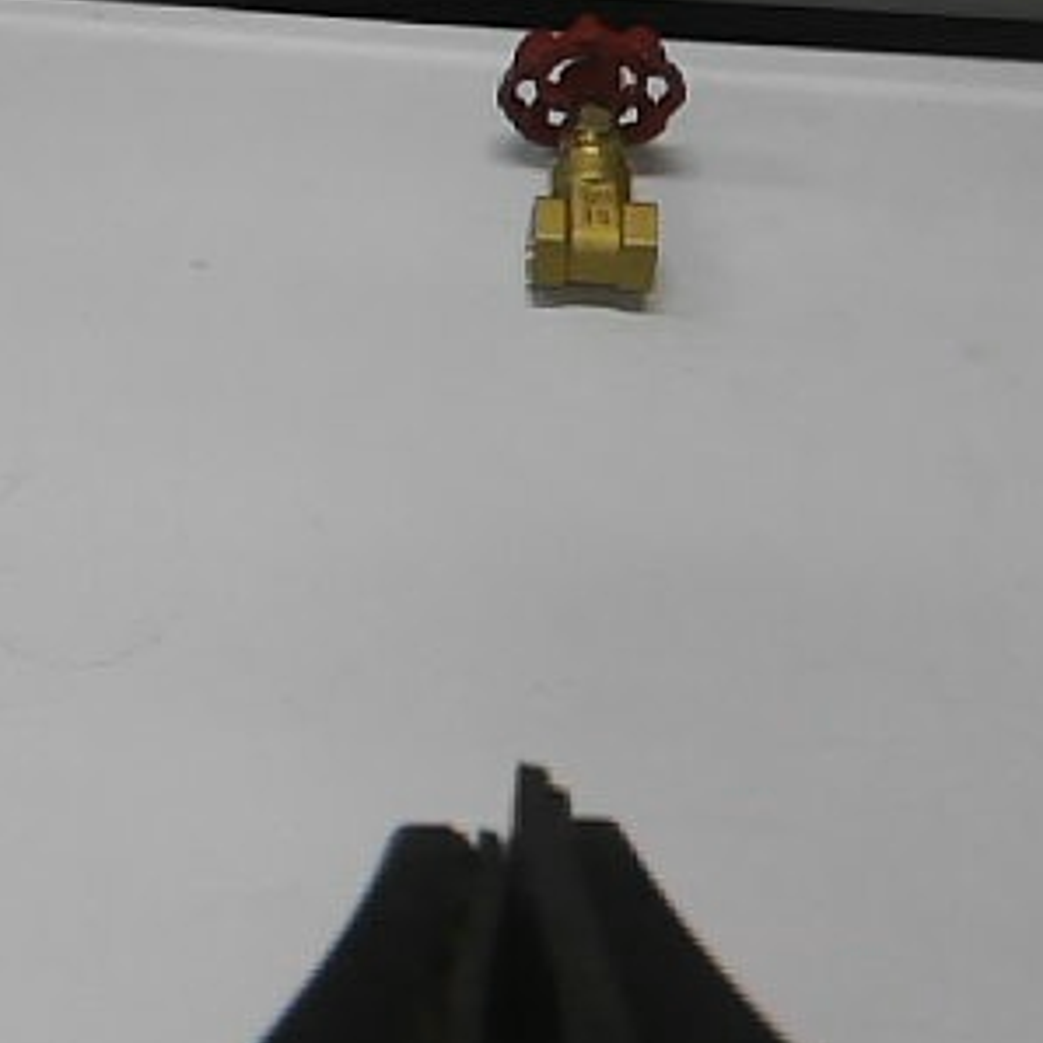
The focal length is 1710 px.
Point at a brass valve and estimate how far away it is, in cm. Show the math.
Position in the image: (586, 92)
Edges: (583, 283), (594, 17)
Apparent span = √((594 - 583)² + (283 - 17)²) = 266 px
Real span ≈ 7.4 cm
Depth = focal length · real span / apparent span = 1710 · 7.4 / 266 = 47.6 cm
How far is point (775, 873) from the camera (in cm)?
36.6
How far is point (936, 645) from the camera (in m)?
0.406
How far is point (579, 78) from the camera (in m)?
0.482
